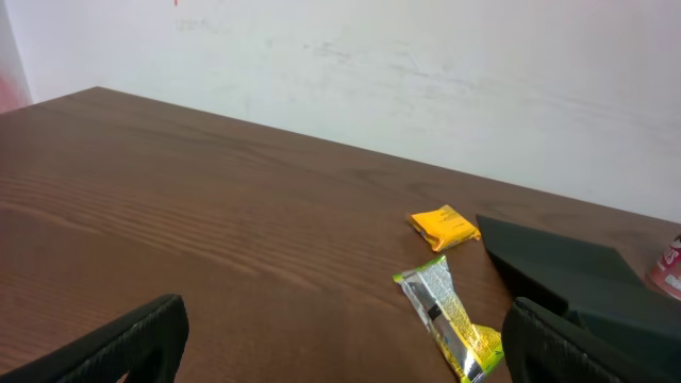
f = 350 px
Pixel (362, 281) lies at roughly 0.343 m from the camera.
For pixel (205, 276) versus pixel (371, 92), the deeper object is pixel (371, 92).
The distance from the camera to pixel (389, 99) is 0.605 m.
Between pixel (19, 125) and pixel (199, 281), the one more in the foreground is pixel (199, 281).
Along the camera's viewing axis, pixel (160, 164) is 0.455 m out.
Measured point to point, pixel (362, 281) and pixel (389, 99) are 0.368 m apart.
